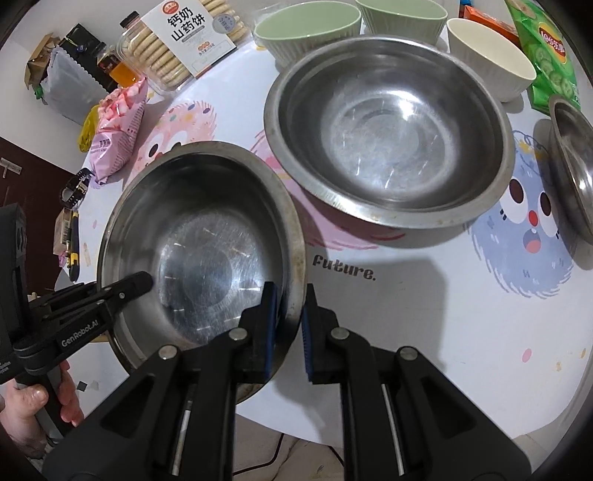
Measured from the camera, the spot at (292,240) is 11.0 centimetres away.
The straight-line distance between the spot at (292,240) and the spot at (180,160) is 10.5 centimetres.
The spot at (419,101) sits 15.8 centimetres from the camera.
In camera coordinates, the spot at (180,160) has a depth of 14.8 centimetres.
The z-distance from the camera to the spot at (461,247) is 12.9 centimetres.
